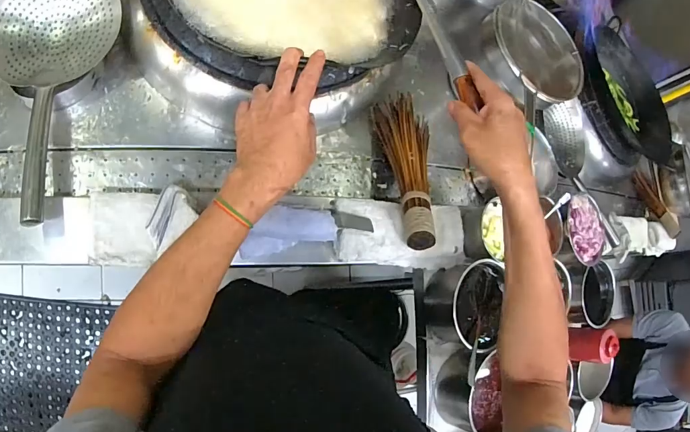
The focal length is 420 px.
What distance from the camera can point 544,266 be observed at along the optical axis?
1.293 feet

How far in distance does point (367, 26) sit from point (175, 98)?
1.077 feet

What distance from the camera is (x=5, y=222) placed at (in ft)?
1.451

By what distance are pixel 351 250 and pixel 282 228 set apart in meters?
0.115

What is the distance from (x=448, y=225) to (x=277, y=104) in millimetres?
392

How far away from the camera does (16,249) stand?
1.454 ft

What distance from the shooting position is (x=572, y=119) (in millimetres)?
941

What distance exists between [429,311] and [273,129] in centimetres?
45.7

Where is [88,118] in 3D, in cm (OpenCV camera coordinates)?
(-39.9, -16.3, 55.3)

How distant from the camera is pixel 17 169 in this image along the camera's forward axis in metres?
0.494

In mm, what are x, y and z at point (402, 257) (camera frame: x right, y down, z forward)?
(94, 66, 669)

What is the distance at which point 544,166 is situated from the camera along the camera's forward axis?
824mm

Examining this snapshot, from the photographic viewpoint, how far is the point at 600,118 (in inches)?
36.67

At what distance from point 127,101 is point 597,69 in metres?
1.080

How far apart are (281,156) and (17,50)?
49.8 centimetres

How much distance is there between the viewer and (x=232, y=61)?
0.565 meters

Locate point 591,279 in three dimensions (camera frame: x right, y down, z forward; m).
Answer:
(0.599, 0.138, 0.860)

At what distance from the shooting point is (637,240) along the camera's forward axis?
99.4 centimetres
